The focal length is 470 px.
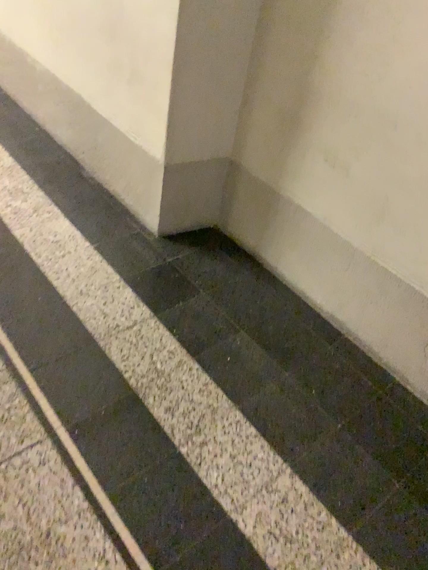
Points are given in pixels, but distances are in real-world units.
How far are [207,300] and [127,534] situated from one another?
763 mm

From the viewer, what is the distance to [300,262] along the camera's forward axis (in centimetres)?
163

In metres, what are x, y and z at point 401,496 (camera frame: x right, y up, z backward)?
(0.47, -0.54, -1.18)

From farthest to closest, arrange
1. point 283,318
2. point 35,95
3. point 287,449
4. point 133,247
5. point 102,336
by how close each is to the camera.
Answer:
point 35,95 → point 133,247 → point 283,318 → point 102,336 → point 287,449

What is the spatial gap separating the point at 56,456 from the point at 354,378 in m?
0.87

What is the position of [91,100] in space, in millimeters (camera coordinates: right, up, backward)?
(-479, 704, -1863)

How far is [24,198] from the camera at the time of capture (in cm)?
185

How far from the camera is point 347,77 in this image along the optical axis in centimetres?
126

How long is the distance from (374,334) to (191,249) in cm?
72

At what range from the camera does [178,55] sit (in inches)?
54.2

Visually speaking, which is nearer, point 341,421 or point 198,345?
point 341,421

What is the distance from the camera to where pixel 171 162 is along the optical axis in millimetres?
1620

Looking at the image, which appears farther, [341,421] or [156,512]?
[341,421]

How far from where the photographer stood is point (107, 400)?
1255 millimetres

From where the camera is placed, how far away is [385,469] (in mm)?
1229

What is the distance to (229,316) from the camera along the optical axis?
1553 millimetres

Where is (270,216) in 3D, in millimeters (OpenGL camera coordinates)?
(200, 223, -1672)

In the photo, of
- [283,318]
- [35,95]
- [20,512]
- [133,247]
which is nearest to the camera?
[20,512]

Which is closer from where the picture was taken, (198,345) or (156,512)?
(156,512)

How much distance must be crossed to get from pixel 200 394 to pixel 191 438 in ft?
0.46

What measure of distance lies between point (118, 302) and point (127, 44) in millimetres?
850

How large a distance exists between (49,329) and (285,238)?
83cm

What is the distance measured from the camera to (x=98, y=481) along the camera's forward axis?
3.60 feet
